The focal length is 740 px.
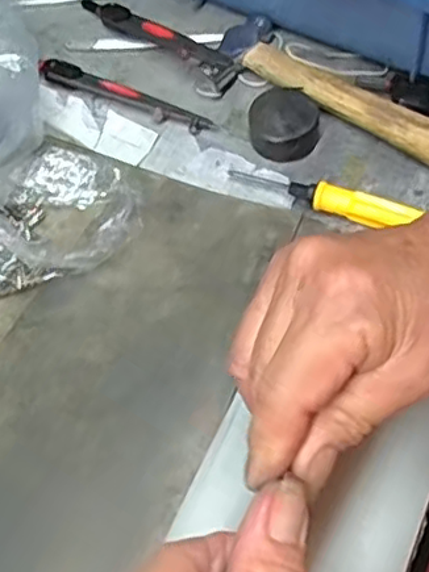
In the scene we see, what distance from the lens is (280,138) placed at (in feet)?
1.284

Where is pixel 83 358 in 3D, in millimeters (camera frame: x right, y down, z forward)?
(-61, 33, 364)

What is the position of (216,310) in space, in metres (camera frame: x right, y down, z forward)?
(0.002, 0.011, 0.369)

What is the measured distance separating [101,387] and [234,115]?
6.85 inches

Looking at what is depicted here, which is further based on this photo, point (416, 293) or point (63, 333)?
point (63, 333)

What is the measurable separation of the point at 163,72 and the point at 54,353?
18.3 cm

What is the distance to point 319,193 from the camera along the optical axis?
0.385 meters

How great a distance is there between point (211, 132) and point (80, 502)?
8.17 inches

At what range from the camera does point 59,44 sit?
0.463 meters

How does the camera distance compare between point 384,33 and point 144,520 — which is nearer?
point 144,520

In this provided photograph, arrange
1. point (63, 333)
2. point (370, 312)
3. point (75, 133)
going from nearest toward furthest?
point (370, 312) < point (63, 333) < point (75, 133)

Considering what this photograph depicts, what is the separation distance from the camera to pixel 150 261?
38.5cm

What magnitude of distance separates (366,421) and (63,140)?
26.1 cm

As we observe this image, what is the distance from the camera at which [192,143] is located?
419mm

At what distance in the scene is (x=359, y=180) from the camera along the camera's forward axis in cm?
39.8

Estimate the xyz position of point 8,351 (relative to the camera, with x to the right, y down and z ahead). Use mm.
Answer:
(-97, 30, 368)

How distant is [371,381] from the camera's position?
0.235 metres

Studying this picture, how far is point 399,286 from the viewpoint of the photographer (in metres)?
0.225

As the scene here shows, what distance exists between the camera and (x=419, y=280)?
0.229 meters

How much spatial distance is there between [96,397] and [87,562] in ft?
0.227

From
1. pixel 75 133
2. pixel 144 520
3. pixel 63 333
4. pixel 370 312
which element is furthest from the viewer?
pixel 75 133

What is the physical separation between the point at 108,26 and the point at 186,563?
0.342m

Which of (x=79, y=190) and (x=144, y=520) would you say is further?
(x=79, y=190)
